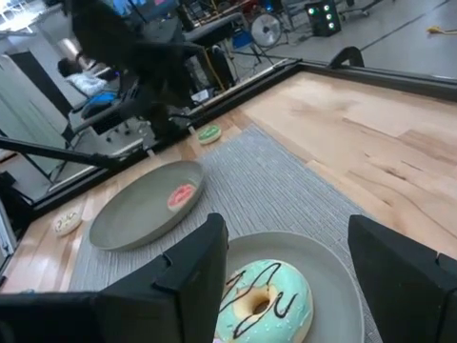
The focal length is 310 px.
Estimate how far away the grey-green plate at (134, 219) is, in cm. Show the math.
Physical span ≈ 18.7 cm
Edge pixels: (93, 244), (202, 172)
Span in pixels = √((202 - 93)² + (244 - 172)²) = 131 px
Depth = focal length · physical span / span in pixels = 310 · 18.7 / 131 = 44.3 cm
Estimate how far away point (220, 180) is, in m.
0.483
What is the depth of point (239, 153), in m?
0.531
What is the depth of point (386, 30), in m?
3.426
